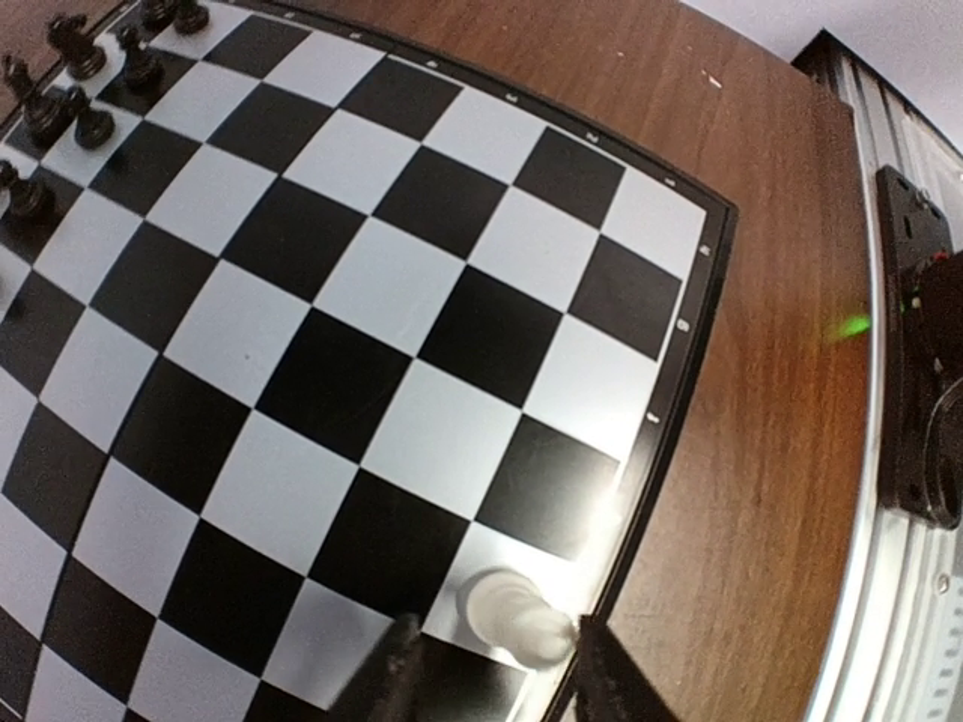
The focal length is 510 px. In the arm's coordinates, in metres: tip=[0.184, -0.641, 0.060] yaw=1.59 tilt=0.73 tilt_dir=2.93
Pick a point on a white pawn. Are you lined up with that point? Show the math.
White pawn: at (509, 615)
Spot straight below the gripper: (500, 637)
Gap right in the image: about 0.000 m
Gap up in the image: about 0.006 m
Image right, in the arm's axes = (cos(yaw), sin(yaw)) = (cos(1.59), sin(1.59)) = (-0.019, 1.000)
Image up, in the arm's axes = (-sin(yaw), cos(yaw)) = (-1.000, -0.019)
Move = gap right * image right + gap up * image up = 0.000 * (-0.019, 1.000) + 0.006 * (-1.000, -0.019) = (-0.006, 0.000) m
New position = tip + move = (0.184, -0.641) + (-0.006, 0.000) = (0.178, -0.641) m
Distance to move = sqrt((-0.006)^2 + 0.000^2) = 0.006 m
Lined up (within 0.02 m)? 0.006 < 0.02, so yes
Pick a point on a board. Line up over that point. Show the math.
Board: at (355, 327)
Spot straight below the gripper: (500, 637)
Gap right in the image: about -0.035 m
Gap up in the image: about 0.073 m
Image right, in the arm's axes = (cos(yaw), sin(yaw)) = (cos(1.59), sin(1.59)) = (-0.019, 1.000)
Image up, in the arm's axes = (-sin(yaw), cos(yaw)) = (-1.000, -0.019)
Move = gap right * image right + gap up * image up = -0.035 * (-0.019, 1.000) + 0.073 * (-1.000, -0.019) = (-0.072, -0.036) m
New position = tip + move = (0.184, -0.641) + (-0.072, -0.036) = (0.112, -0.677) m
Distance to move = sqrt((-0.072)^2 + (-0.036)^2) = 0.080 m
Lined up already (within 0.02 m)? 0.080 >= 0.02, so no
